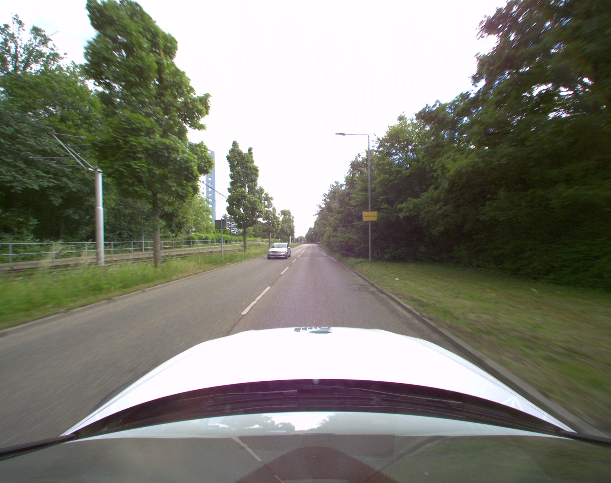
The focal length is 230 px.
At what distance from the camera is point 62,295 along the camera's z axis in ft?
17.2

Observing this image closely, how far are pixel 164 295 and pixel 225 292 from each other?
5.53 ft

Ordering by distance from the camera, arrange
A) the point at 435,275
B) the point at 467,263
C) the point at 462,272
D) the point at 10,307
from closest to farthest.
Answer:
the point at 10,307
the point at 435,275
the point at 462,272
the point at 467,263

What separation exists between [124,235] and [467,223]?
29877mm

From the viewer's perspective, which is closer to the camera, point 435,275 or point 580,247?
point 580,247

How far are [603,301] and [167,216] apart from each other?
36.2 metres

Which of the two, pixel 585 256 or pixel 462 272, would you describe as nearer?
pixel 585 256

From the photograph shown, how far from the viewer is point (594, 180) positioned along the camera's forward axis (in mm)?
6242

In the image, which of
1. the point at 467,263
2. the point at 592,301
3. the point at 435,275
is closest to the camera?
the point at 592,301

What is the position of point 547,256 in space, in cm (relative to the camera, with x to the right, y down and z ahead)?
(772, 53, 743)

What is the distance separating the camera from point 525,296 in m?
5.35

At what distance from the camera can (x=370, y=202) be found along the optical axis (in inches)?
621

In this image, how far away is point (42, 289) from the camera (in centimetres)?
531

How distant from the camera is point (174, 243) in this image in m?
32.4

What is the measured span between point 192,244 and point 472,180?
37.5m

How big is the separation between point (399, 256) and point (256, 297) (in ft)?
36.6

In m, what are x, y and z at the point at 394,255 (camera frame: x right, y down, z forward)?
(5.44, 1.00, 14.78)

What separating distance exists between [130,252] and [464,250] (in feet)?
95.9

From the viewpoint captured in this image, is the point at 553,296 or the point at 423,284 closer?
the point at 553,296

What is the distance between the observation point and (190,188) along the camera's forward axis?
9690 mm

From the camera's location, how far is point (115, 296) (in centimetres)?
601

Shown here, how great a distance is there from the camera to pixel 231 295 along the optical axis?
6.53m

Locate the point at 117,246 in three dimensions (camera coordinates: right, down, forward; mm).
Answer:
(-20696, 680, 24618)
